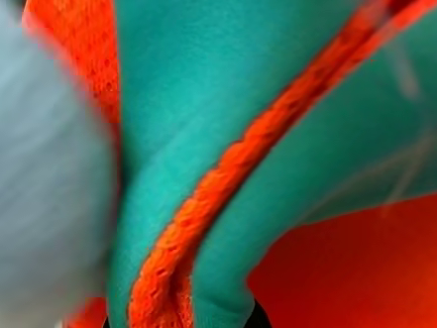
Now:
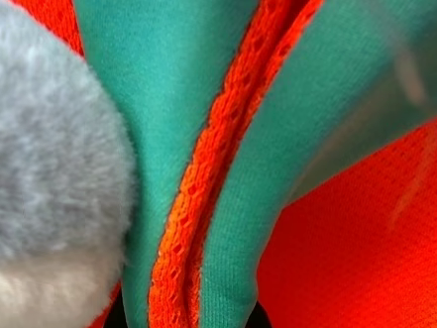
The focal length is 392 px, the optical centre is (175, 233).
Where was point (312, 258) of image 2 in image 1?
[323, 286]
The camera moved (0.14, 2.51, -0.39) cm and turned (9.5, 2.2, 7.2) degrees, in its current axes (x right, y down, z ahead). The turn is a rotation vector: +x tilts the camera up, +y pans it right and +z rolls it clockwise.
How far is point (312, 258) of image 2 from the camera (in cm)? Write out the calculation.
Same point in image 1: (323, 286)
Lens distortion: small
Corrected for the turn = (323, 286) rotated by (-9.5, -2.2, -7.2) degrees = (320, 334)
Disparity in y = 334 - 258 = 76 px
Pixels from centre = 334 - 233 = 101 px
Depth = (focal length * move down - pixels from centre * move ahead) / disparity = (392 * 2.51 - 101 * (-0.39)) / 76 = (983.92 - (-39.39)) / 76 = 1023.31 / 76 = 13.5 cm
